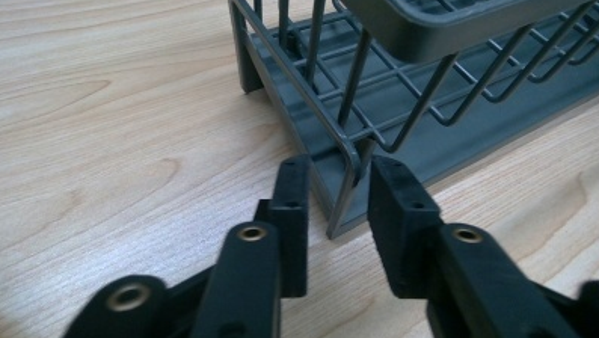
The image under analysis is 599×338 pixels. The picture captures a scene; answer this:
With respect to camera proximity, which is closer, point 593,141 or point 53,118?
point 53,118

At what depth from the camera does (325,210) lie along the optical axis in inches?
5.61

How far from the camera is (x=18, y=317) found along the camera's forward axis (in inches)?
4.66

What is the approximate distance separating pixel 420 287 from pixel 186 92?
150 mm

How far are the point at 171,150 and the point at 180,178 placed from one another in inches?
0.66

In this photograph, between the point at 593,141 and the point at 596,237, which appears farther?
the point at 593,141

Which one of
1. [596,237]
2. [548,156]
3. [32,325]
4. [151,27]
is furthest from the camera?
[151,27]

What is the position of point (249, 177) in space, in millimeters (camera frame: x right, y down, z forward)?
(-23, 4, 154)

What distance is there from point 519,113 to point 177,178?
0.183 metres

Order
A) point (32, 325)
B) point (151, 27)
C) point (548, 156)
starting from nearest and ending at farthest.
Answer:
1. point (32, 325)
2. point (548, 156)
3. point (151, 27)

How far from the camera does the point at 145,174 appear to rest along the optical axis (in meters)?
0.150

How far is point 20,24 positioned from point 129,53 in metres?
0.065

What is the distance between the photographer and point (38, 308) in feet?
0.394

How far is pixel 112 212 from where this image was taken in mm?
140

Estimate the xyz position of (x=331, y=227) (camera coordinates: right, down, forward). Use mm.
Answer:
(13, 24, 136)

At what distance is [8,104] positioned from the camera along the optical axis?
0.532ft

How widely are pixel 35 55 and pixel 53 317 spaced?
0.141m

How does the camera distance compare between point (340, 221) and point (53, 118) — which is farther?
point (53, 118)

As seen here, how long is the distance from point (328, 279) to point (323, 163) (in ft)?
0.158

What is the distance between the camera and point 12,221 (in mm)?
135

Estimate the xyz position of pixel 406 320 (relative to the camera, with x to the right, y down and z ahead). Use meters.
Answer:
(0.042, 0.060, 0.129)

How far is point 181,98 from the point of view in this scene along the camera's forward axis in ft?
0.570

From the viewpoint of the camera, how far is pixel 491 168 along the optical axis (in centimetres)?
16.9
